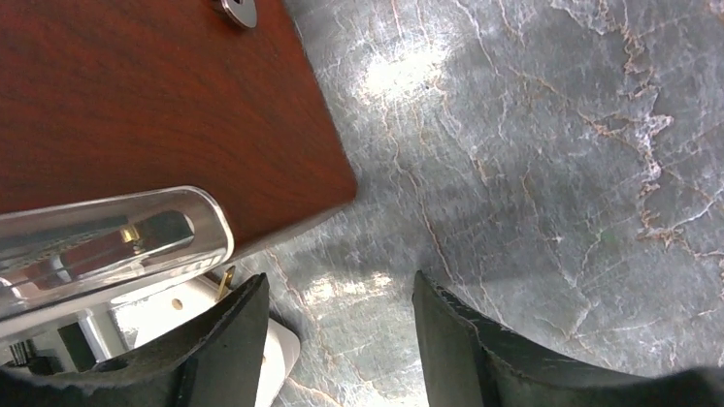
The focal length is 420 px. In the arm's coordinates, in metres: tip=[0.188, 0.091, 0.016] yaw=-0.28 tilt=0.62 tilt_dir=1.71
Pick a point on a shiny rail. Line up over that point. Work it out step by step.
Shiny rail: pixel (75, 242)
Going straight down, the gripper lands at: (349, 274)
Gap right in the image ≈ -0.017 m
Gap up in the image ≈ 0.043 m
Image right, in the arm's axes = (cos(yaw), sin(yaw)) = (cos(-0.28), sin(-0.28)) = (0.961, -0.276)
Image up, in the arm's axes = (-sin(yaw), cos(yaw)) = (0.276, 0.961)
Move = gap right × image right + gap up × image up = -0.017 × (0.961, -0.276) + 0.043 × (0.276, 0.961) = (-0.004, 0.046) m
Goal = tip + move = (0.188, 0.091) + (-0.004, 0.046) = (0.184, 0.137) m
Distance to move = √((-0.004)² + 0.046²) = 0.046 m
Already lined up (within 0.02 m)? 0.046 ≥ 0.02, so no
